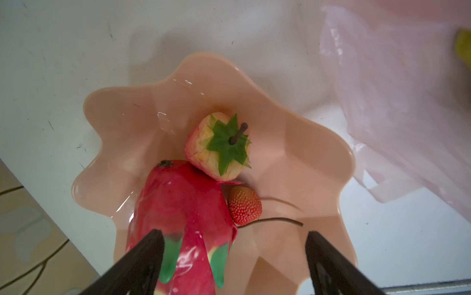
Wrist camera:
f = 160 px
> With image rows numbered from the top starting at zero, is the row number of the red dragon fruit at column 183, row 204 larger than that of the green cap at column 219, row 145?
Yes.
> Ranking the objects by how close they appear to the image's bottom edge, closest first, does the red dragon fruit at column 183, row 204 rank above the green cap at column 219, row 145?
Yes.
